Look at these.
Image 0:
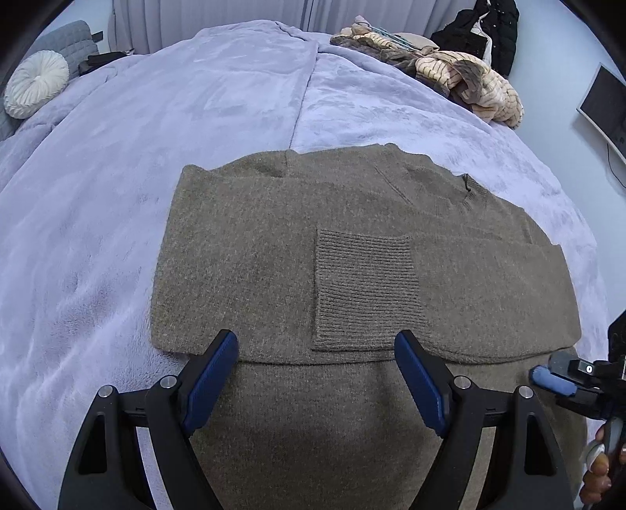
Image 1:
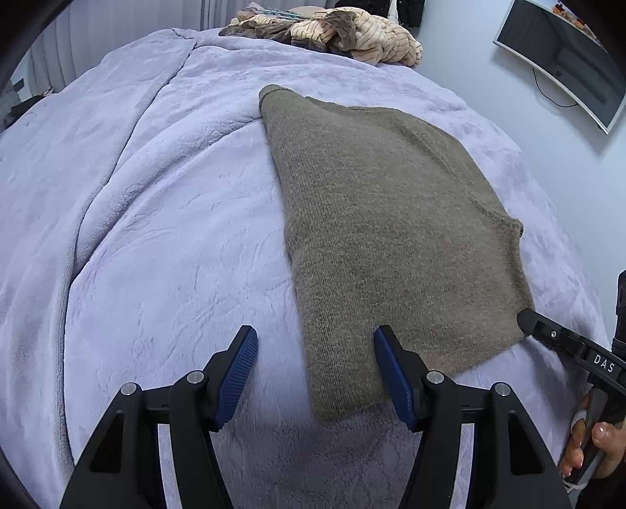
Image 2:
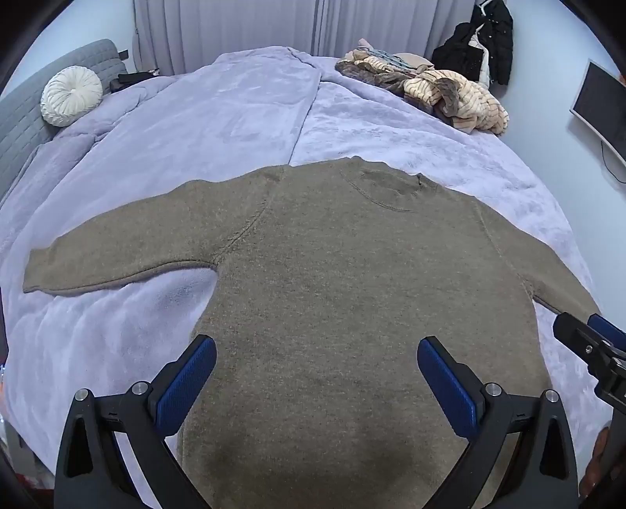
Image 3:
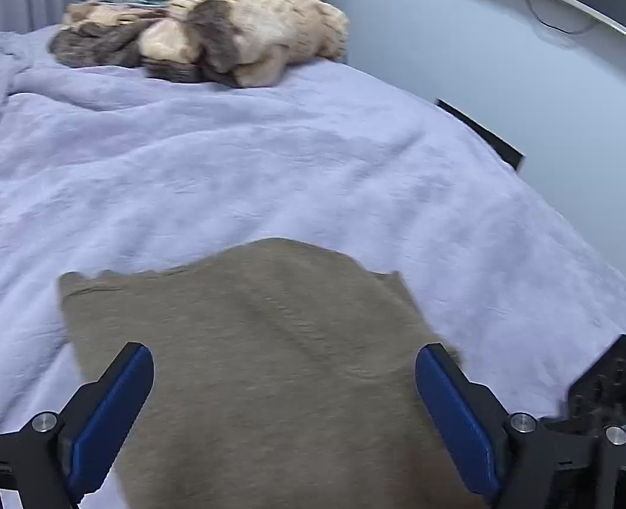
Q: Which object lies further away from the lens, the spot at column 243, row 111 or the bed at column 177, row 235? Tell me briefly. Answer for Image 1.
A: The spot at column 243, row 111.
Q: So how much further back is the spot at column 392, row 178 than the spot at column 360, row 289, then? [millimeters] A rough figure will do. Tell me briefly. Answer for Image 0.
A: By about 58 millimetres.
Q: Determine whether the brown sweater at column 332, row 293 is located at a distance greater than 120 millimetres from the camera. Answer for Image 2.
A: yes
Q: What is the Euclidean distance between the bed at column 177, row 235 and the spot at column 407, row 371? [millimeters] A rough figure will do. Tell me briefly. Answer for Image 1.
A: About 164 millimetres.
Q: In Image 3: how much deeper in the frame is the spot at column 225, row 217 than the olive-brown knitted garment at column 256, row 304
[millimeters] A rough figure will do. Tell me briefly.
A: 72 millimetres farther.
